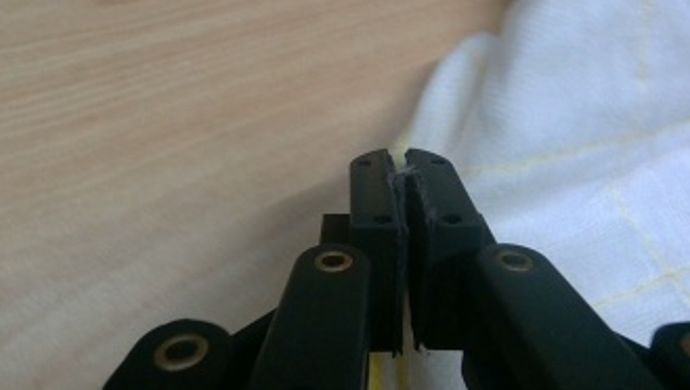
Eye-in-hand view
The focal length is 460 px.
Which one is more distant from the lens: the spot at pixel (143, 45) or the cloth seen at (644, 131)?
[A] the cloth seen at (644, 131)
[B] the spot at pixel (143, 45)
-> B
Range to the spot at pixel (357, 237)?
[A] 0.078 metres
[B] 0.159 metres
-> A
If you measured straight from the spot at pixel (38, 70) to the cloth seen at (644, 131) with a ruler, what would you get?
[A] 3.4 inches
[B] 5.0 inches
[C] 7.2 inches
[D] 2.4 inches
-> C
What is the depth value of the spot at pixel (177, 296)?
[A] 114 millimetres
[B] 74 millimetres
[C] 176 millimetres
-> A
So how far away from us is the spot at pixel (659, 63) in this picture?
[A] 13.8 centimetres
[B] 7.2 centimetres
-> A
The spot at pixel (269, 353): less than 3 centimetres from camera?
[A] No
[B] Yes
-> A
